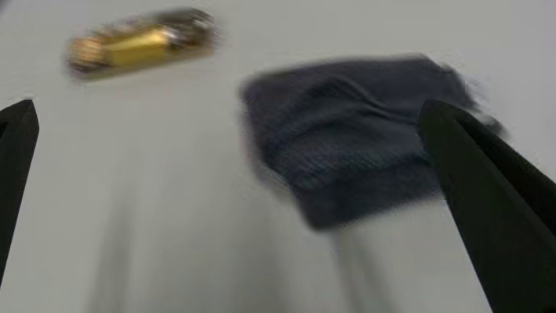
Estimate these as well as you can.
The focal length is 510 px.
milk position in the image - no milk visible
point x=307, y=69 camera range - 26.3 cm
